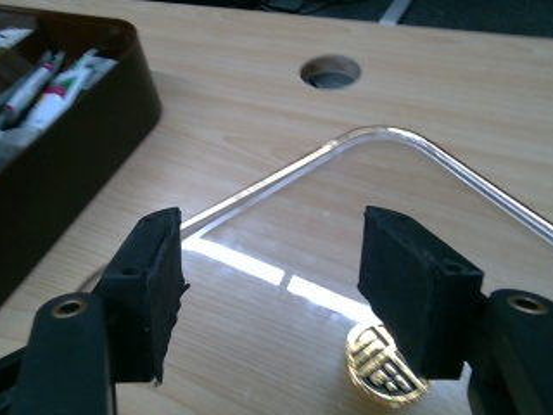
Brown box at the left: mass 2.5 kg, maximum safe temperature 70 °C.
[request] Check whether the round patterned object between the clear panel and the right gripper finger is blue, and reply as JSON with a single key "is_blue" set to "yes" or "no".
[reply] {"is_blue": "no"}
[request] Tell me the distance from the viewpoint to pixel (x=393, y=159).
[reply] about 25.5 cm
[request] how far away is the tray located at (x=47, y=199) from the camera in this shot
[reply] about 21.0 cm
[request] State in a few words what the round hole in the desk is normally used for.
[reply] passing cables through
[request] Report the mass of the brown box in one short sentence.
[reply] The brown box has a mass of 2.5 kg.
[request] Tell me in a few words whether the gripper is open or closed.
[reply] It is open
